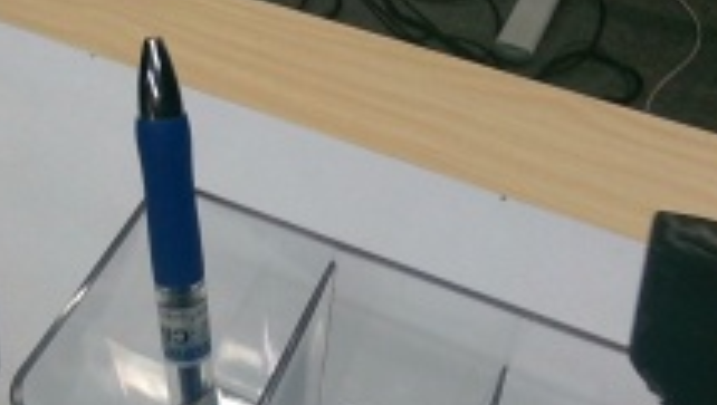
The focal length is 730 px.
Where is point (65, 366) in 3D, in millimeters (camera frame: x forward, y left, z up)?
(137, 58, -33)

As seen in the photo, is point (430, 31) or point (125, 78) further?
point (430, 31)

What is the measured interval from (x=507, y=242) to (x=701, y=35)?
1338mm

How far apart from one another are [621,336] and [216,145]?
0.553ft

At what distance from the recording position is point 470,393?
0.538 ft

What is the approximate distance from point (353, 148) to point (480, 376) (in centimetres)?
16.3

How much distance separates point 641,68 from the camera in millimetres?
1376

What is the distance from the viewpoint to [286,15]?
1.296 feet

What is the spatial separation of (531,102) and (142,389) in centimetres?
25.7

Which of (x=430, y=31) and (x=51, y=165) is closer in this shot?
(x=51, y=165)

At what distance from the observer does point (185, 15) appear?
0.39m

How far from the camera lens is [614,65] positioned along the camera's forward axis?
54.26 inches

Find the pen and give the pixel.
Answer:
(175, 252)

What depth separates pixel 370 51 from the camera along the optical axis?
381 millimetres

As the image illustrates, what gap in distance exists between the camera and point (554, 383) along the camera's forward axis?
0.15 meters

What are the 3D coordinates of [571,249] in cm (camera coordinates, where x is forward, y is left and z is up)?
(28.5, -7.7, -1.7)

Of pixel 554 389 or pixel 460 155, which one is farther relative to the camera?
pixel 460 155

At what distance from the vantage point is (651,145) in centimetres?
35.4
